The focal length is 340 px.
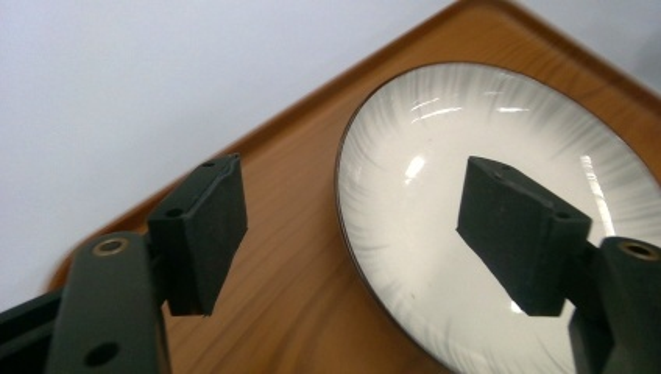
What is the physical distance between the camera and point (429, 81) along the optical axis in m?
0.207

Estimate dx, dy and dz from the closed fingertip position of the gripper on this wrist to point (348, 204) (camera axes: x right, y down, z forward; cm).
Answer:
(0.4, 1.4, 6.4)

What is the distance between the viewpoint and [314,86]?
0.229 m

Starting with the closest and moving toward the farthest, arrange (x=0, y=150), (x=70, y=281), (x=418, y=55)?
(x=70, y=281) → (x=0, y=150) → (x=418, y=55)

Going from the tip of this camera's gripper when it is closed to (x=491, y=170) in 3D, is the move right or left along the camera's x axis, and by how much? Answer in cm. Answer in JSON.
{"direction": "right", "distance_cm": 4.2}

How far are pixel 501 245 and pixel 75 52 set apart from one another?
26.4 cm

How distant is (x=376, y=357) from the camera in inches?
6.19

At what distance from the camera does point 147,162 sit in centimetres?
18.7

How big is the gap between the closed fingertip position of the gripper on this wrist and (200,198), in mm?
45

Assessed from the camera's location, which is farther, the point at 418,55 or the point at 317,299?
the point at 418,55

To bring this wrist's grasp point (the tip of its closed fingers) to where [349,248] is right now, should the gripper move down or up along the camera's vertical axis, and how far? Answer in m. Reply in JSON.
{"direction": "down", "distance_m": 0.033}

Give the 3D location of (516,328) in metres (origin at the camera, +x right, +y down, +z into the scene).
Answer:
(0.095, 0.072, 0.171)

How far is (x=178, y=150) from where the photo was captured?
19.3 centimetres

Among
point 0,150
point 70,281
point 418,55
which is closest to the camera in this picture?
point 70,281

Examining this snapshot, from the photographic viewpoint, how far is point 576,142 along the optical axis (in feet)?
0.690

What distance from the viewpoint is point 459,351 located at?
0.160m

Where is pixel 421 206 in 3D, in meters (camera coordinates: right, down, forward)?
(0.052, 0.011, 0.194)

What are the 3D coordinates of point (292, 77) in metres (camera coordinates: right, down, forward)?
(-0.026, -0.075, 0.230)

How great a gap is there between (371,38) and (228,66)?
111 mm

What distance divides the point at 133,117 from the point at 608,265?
22.4 centimetres

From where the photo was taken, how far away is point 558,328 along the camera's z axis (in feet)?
0.572

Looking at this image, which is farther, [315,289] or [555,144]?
[555,144]

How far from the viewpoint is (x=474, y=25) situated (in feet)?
0.914

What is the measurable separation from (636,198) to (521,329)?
0.353 feet

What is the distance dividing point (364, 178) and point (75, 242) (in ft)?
0.482

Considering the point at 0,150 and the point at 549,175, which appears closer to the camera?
the point at 0,150

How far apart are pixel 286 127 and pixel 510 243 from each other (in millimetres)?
147
